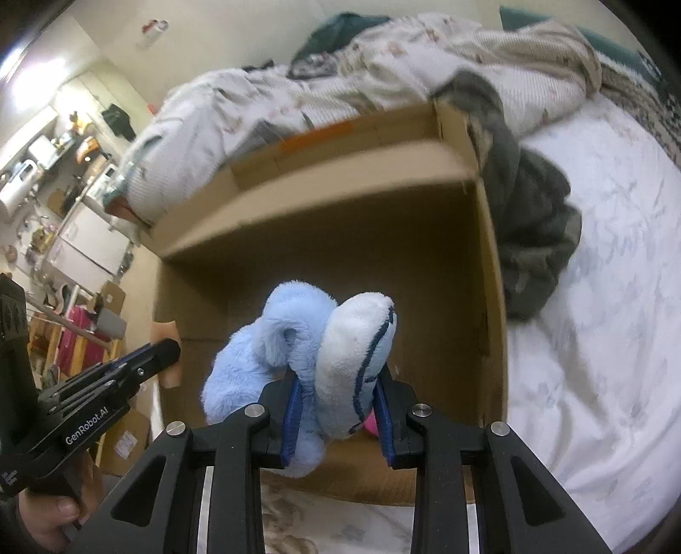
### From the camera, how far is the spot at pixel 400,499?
Looks like 11.6 centimeters.

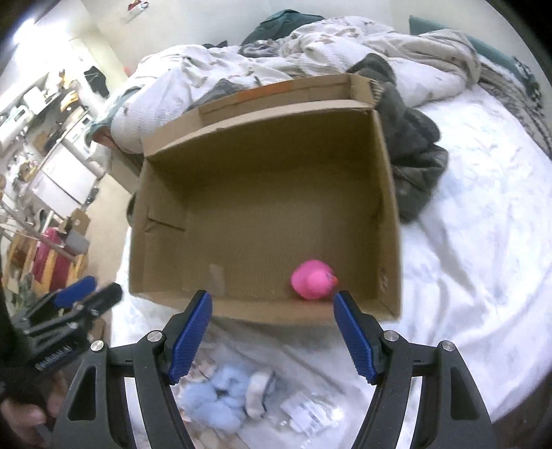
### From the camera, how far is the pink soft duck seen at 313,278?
Looks like 21.1 centimeters.

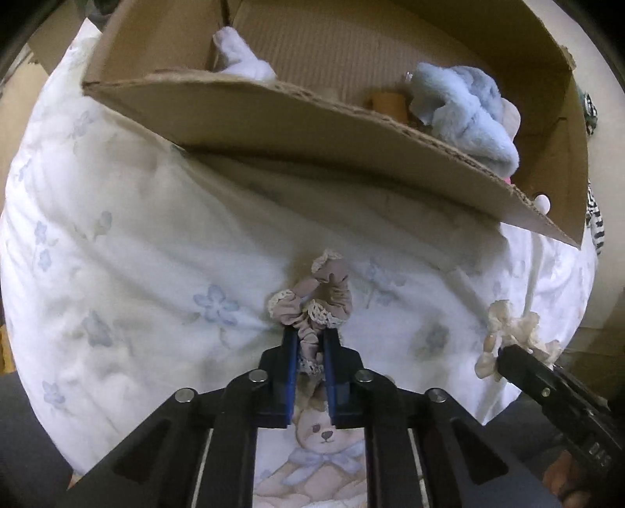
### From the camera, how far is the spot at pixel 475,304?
Looks like 15.8 centimeters.

